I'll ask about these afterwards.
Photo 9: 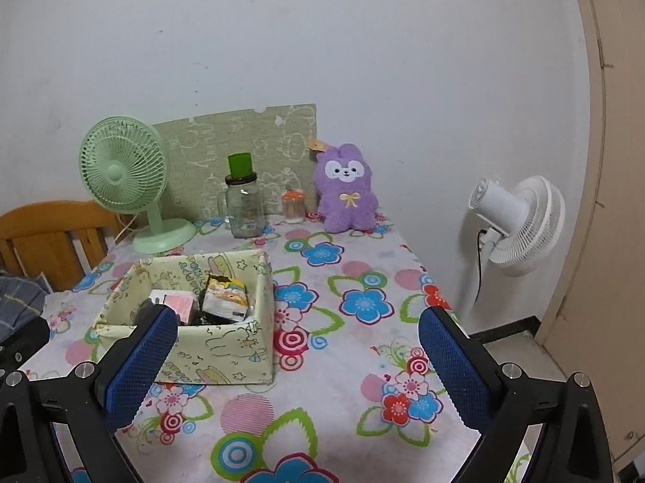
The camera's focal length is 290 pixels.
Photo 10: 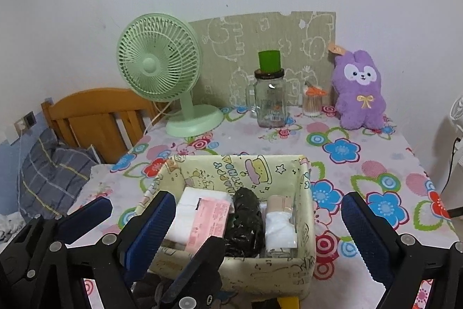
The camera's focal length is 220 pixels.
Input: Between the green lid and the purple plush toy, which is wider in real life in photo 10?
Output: The purple plush toy
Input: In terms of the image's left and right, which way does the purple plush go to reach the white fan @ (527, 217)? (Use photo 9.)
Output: Right
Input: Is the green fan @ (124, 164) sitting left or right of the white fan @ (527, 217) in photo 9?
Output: Left
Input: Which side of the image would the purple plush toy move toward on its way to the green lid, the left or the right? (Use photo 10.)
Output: Left
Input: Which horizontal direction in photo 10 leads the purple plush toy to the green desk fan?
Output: Left
